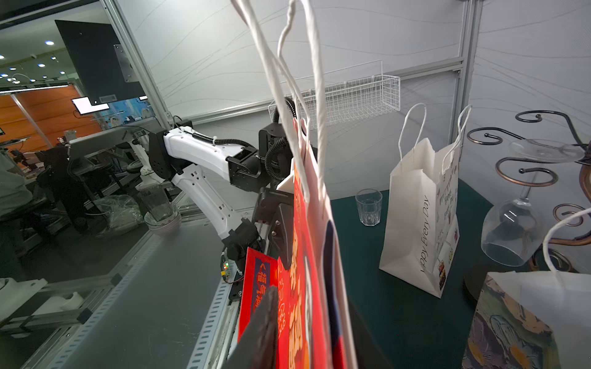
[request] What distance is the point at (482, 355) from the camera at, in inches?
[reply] 10
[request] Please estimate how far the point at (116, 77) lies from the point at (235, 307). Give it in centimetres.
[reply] 81
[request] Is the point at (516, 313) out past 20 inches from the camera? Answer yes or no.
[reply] No
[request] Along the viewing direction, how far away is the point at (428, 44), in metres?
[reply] 0.65
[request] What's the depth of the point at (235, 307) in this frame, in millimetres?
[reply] 532
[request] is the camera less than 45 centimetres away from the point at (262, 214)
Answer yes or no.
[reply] Yes
